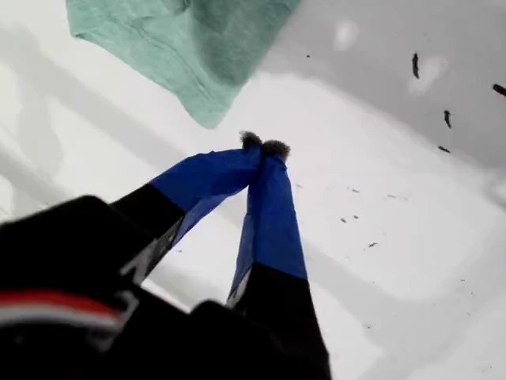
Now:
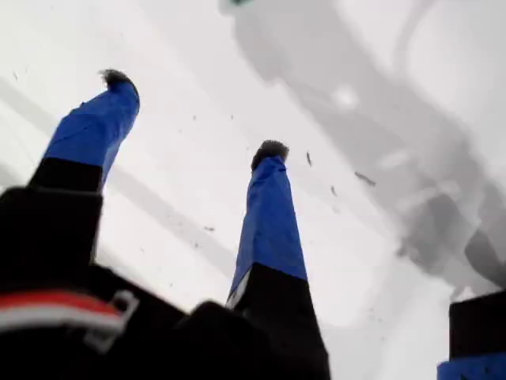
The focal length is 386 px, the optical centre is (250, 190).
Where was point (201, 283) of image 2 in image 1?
[221, 257]
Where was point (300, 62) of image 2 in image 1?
out of view
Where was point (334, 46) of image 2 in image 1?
out of view
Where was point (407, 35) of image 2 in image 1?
out of view
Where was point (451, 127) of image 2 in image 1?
out of view
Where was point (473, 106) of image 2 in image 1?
out of view
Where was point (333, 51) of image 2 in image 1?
out of view
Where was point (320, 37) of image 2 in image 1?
out of view
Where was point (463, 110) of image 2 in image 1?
out of view
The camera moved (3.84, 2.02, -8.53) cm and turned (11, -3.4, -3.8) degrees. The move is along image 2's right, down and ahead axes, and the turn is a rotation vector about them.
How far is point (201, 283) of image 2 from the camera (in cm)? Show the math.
In image 1: (221, 257)
Lens distortion: small
With the camera's turn undone = (221, 257) rotated by (-11, 3.4, 3.8) degrees = (236, 335)
Parallax in y = 335 - 283 = 52 px
Pixels from centre = 335 - 190 = 145 px
Depth = (focal length * move down - pixels from centre * move ahead) / parallax = (386 * 2.02 - 145 * (-8.53)) / 52 = (779.72 - (-1236.85)) / 52 = 2016.57 / 52 = 38.8 cm
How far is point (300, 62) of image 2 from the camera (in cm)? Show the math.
In image 1: out of view, so can't triangulate
Estimated depth: about 25.2 cm
